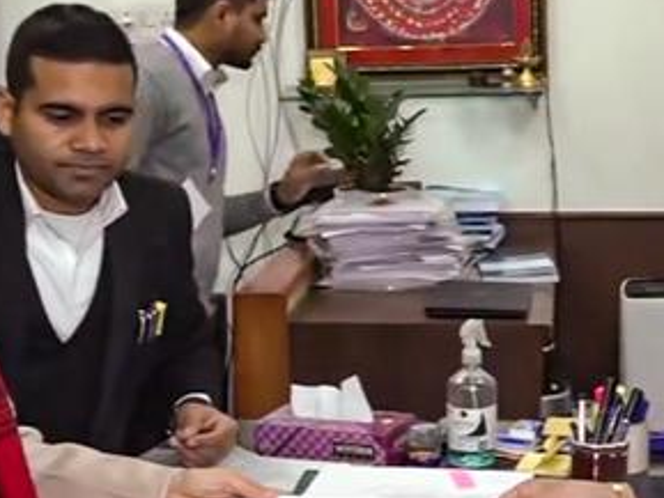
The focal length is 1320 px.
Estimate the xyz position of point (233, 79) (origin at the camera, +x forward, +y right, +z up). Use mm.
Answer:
(3952, -290, 504)

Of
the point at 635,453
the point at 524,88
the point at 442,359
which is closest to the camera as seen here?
the point at 635,453

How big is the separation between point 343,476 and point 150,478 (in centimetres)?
26

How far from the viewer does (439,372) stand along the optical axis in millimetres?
2880

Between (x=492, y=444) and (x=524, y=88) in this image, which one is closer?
(x=492, y=444)

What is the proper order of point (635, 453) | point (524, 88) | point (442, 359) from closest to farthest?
point (635, 453) → point (442, 359) → point (524, 88)

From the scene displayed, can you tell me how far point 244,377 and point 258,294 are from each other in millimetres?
191

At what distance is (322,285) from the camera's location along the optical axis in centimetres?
329

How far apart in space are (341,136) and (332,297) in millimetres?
552

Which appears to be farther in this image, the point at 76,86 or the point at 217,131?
the point at 217,131

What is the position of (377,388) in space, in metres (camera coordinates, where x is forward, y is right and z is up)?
(2.92, 0.10, -0.31)

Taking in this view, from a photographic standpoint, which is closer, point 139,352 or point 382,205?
point 139,352

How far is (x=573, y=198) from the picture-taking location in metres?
3.83

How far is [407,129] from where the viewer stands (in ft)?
12.2

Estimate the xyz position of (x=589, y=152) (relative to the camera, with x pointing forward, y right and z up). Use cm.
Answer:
(380, 75, 28)

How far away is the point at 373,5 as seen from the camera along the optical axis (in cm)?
383

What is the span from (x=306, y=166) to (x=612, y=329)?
3.56 feet

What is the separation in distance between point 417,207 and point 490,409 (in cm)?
149

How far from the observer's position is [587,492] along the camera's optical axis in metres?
1.53

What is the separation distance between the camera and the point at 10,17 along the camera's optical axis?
13.2ft

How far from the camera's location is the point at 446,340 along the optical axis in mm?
2856

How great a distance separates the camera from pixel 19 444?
1416 millimetres

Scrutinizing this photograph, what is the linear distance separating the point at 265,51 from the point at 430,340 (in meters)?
1.36
